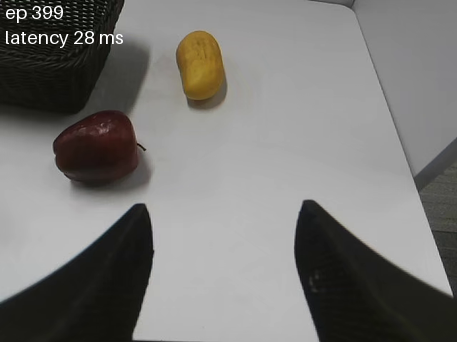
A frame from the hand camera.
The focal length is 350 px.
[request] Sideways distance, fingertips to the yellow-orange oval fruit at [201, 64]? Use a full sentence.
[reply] I need to move sideways to line up with the yellow-orange oval fruit at [201, 64], and the move is 2.6 cm left.
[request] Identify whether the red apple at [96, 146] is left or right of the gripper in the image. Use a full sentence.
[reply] With respect to the fingers, the red apple at [96, 146] is located on the left.
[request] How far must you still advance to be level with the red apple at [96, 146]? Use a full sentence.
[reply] The remaining forward travel before the fingers are even with the red apple at [96, 146] is 21.6 cm.
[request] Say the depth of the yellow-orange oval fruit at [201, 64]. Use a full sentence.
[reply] By my estimate, the yellow-orange oval fruit at [201, 64] is 45.3 cm from the camera.
